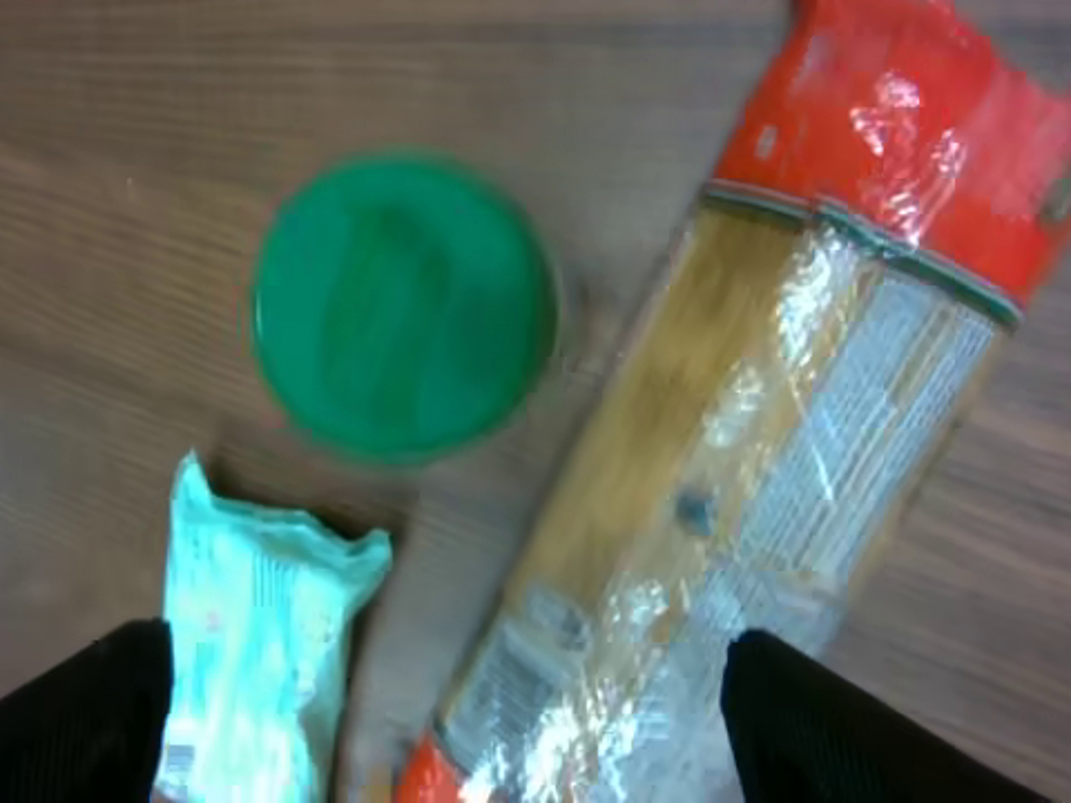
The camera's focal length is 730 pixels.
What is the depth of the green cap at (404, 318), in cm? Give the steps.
Physical size ≈ 6.4 cm
Edges: (404, 155), (404, 460)
Apparent size = 460 − 155 = 305 px
Distance = focal length × physical size ÷ apparent size = 730 × 6.4 ÷ 305 = 15.3 cm
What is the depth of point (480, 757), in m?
0.215
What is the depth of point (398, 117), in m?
0.235
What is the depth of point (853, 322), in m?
0.169
